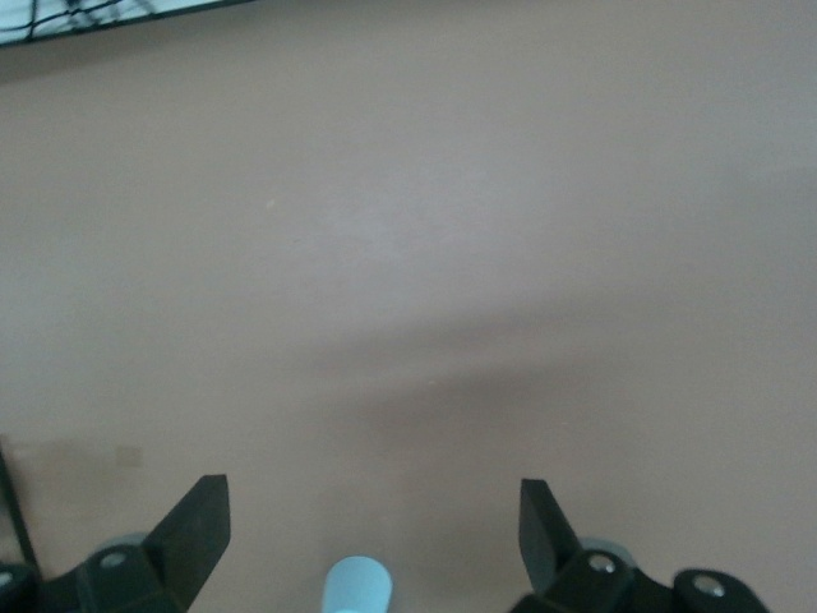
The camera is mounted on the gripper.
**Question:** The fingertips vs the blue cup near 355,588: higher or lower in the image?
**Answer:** Higher

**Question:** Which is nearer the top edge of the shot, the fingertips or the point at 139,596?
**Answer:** The fingertips

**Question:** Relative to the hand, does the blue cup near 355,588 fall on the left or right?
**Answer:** Left

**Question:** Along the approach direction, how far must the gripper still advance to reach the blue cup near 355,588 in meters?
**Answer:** 0.321 m

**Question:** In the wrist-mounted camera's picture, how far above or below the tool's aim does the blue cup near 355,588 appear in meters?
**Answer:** 0.272 m down

